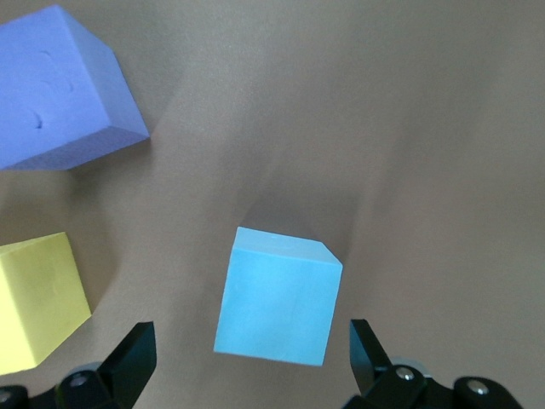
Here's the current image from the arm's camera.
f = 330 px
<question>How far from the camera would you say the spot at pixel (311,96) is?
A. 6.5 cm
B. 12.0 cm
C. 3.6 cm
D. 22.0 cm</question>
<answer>D</answer>
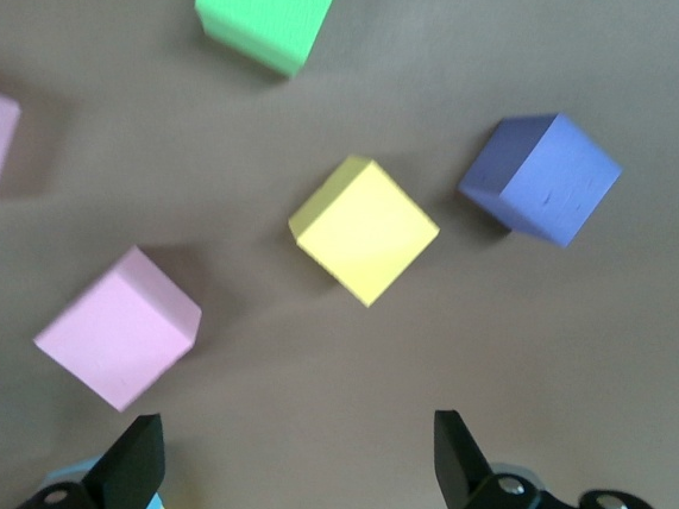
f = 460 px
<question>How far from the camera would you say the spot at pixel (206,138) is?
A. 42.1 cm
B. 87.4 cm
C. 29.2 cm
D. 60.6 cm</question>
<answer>C</answer>
